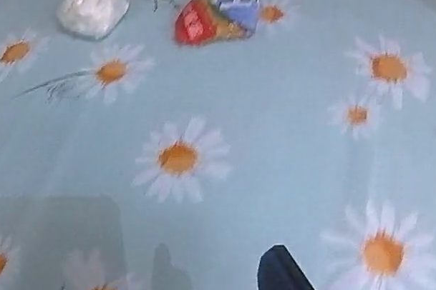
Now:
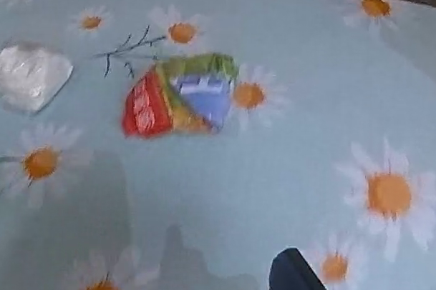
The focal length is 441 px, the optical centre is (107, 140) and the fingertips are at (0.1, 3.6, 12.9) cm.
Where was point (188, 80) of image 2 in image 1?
out of view
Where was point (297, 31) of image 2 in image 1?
out of view
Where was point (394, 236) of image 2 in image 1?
[398, 94]
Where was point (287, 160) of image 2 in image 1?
[307, 50]
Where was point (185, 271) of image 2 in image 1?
[242, 128]
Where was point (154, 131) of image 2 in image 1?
[203, 37]
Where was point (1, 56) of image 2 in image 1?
out of view
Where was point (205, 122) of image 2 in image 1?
[241, 28]
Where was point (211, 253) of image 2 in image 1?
[258, 115]
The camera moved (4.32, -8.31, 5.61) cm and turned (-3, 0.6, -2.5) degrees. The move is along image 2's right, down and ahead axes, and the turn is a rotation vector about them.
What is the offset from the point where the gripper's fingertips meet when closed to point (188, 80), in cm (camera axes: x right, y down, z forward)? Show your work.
Same point in image 1: out of view, so can't triangulate
Depth ~ 24.9 cm
Right of the camera ~ 4.7 cm
Down from the camera ~ -3.5 cm
From the fingertips = (right, down, depth) - fingertips = (4.7, -3.5, 24.9) - (0.1, 3.6, 12.9) = (4.6, -7.1, 12.0) cm
Between the fingers? no
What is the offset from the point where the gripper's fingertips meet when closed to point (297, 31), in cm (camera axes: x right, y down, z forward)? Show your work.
Same point in image 1: out of view, so can't triangulate
Depth ~ 27.9 cm
Right of the camera ~ 13.2 cm
Down from the camera ~ -7.7 cm
From the fingertips = (right, down, depth) - fingertips = (13.2, -7.7, 27.9) - (0.1, 3.6, 12.9) = (13.1, -11.3, 15.0) cm
Between the fingers? no
